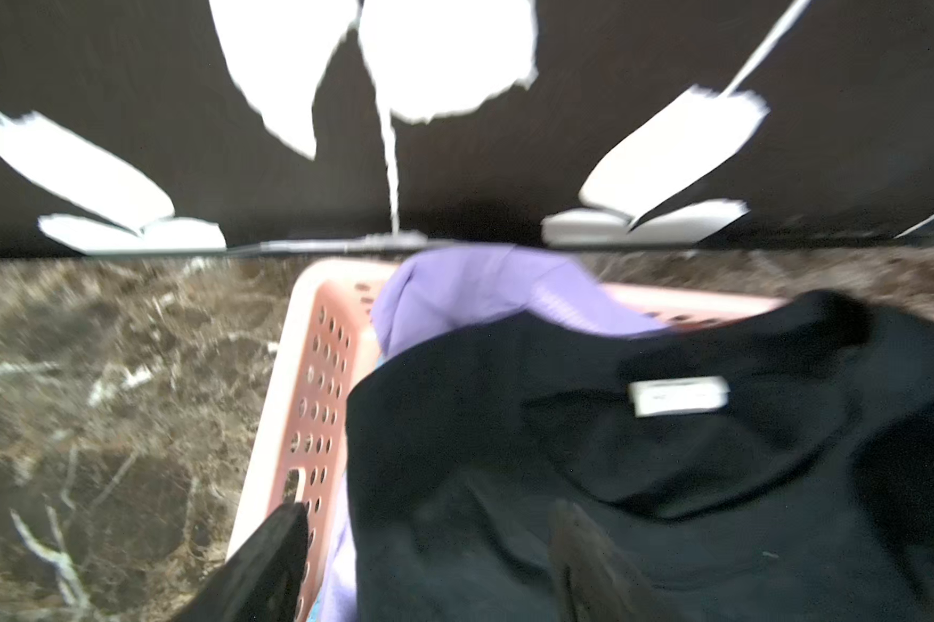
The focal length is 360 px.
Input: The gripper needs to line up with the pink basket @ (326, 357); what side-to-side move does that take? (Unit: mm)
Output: 52 millimetres to the left
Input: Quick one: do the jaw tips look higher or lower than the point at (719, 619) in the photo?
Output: higher
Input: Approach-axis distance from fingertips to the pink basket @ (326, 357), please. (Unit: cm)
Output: 9.7 centimetres
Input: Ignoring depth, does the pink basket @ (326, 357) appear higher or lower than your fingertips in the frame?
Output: higher
